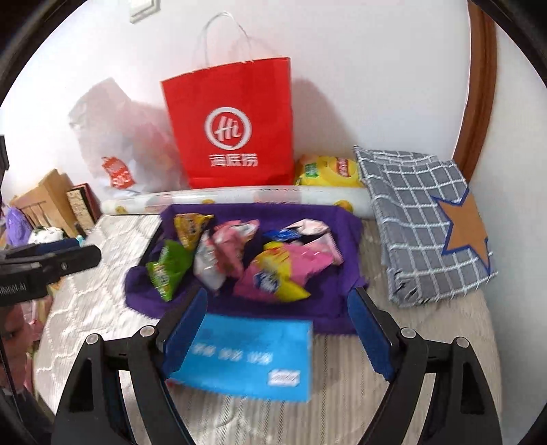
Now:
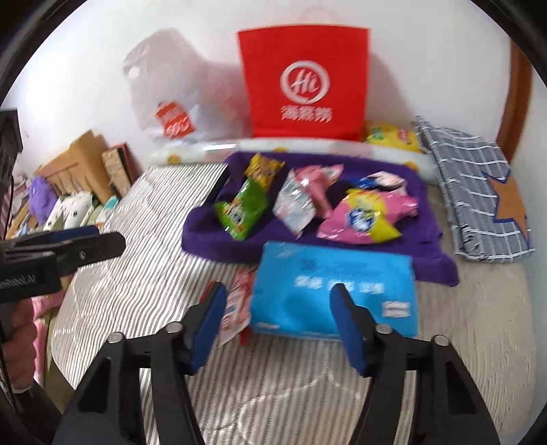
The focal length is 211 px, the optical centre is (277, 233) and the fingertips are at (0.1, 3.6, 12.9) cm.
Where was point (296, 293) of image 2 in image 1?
[194, 359]
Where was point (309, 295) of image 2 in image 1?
[204, 362]
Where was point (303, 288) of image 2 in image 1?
[198, 355]
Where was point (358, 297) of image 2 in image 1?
[244, 367]
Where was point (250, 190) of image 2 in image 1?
[170, 254]
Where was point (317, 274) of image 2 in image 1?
[212, 342]
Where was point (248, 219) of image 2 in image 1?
[172, 280]
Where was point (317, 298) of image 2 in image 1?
[210, 365]
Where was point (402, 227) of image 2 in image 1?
[320, 280]
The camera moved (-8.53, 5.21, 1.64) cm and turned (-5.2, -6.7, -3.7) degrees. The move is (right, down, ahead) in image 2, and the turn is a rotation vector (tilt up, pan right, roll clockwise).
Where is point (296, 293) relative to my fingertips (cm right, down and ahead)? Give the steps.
Match in image 1: (194, 359)
Lens distortion: too large to triangulate
Depth by eye ≈ 17.4 cm
Right of the camera ≈ 1.6 cm
Down from the camera ≈ 5.1 cm
Offset = (right, down, depth) − fingertips = (1.6, 5.1, 17.4) − (0.1, 3.6, 12.9) = (1.5, 1.5, 4.5) cm
Between the fingers? no
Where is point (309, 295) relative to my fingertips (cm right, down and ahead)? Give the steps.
Match in image 1: (204, 362)
Lens distortion: too large to triangulate
Depth by eye ≈ 17.1 cm
Right of the camera ≈ 2.7 cm
Down from the camera ≈ 5.3 cm
Offset = (right, down, depth) − fingertips = (2.7, 5.3, 17.1) − (0.1, 3.6, 12.9) = (2.6, 1.7, 4.2) cm
Between the fingers? no
